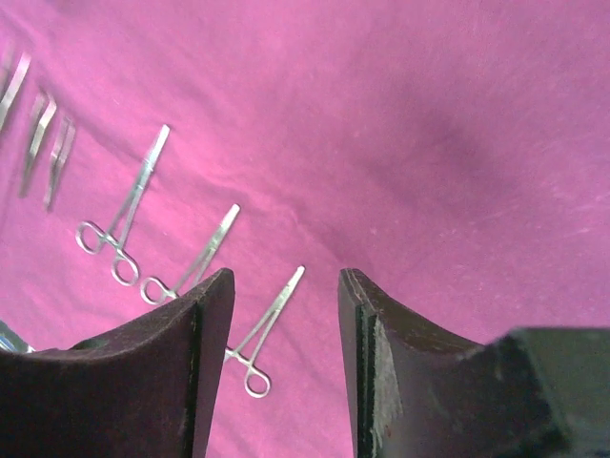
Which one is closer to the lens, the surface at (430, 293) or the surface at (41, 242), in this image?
surface at (430, 293)
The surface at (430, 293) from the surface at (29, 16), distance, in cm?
35.9
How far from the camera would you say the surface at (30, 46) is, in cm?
29.1
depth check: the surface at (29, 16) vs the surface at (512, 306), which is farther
surface at (29, 16)
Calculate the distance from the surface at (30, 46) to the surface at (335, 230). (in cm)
27.9
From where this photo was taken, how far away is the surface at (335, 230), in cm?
25.8
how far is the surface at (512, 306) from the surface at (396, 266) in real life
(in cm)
7.6
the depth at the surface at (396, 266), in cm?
25.2
